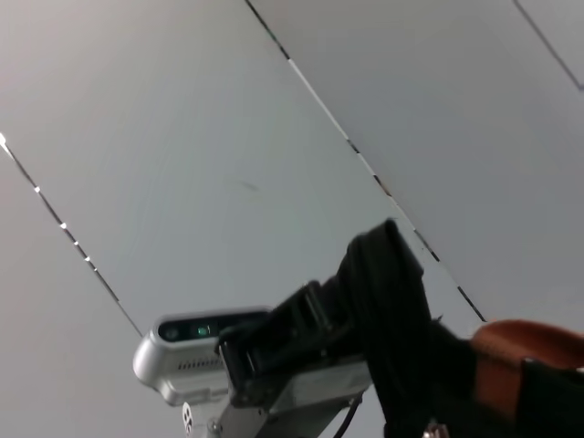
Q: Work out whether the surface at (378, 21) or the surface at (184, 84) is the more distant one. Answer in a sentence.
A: Between the surface at (378, 21) and the surface at (184, 84), the one lying at greater depth is the surface at (184, 84).
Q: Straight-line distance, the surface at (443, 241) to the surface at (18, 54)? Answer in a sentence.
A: The Euclidean distance from the surface at (443, 241) to the surface at (18, 54) measures 25.1 inches.
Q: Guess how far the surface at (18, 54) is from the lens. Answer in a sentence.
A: Relative to the camera, the surface at (18, 54) sits at a depth of 30.0 inches.
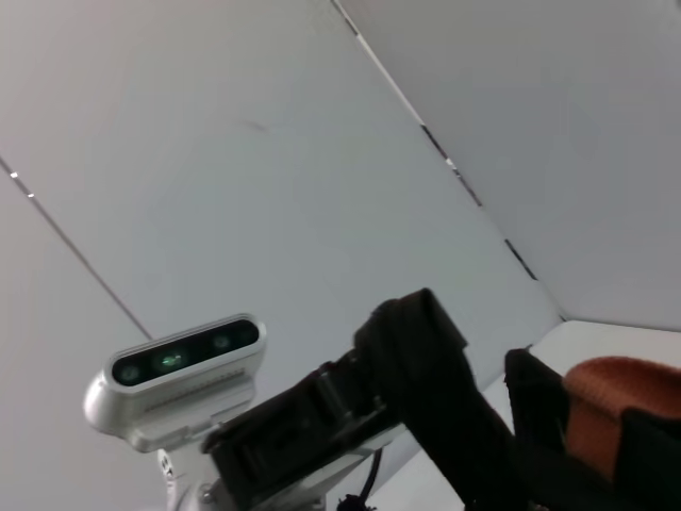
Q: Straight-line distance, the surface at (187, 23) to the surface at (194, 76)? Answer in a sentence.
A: The Euclidean distance from the surface at (187, 23) to the surface at (194, 76) measures 2.2 inches.
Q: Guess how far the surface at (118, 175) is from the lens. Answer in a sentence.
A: Relative to the camera, the surface at (118, 175) sits at a depth of 27.5 inches.
